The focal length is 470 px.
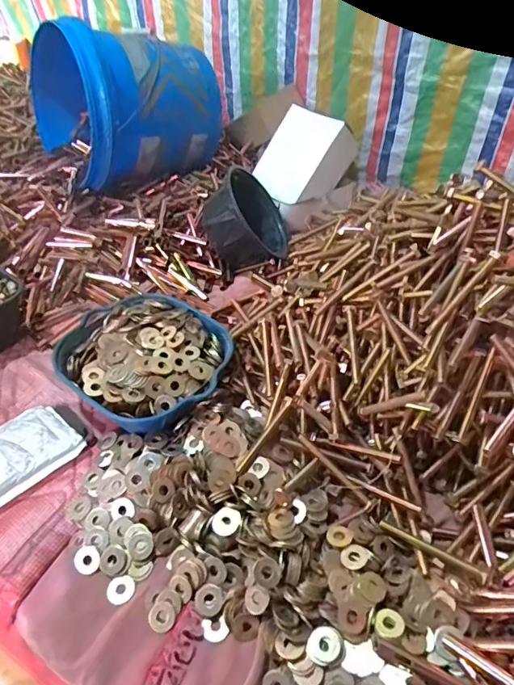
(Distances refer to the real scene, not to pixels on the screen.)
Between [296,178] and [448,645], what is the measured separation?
2.386 feet

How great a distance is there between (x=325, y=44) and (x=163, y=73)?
1.192 feet

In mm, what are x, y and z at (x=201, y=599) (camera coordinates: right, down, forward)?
(-50, 234, 425)

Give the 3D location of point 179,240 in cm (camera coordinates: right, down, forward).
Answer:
(-13.3, -17.6, 80.8)

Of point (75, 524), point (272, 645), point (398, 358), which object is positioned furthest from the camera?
point (398, 358)

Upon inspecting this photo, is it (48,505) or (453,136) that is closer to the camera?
(48,505)

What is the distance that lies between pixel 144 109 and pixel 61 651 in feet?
2.501

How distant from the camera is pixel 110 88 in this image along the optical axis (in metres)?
0.739

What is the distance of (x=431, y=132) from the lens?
940mm

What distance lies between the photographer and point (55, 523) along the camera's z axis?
0.476 metres

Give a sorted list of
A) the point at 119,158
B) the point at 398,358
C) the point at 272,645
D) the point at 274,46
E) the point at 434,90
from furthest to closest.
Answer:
the point at 274,46, the point at 434,90, the point at 119,158, the point at 398,358, the point at 272,645

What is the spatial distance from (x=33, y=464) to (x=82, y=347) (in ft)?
0.488

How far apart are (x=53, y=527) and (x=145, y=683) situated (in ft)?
0.565

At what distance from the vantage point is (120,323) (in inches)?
23.57

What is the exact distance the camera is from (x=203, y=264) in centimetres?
78.4

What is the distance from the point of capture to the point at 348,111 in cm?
101.7

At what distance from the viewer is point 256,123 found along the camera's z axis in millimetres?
1058

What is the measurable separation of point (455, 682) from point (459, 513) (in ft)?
0.502

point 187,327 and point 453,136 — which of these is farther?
point 453,136

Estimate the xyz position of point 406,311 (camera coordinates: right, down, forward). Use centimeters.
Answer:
(18.1, -3.7, 56.4)

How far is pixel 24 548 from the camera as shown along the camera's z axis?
455mm

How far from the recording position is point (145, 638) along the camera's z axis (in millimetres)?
415

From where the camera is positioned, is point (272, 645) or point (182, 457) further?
point (182, 457)
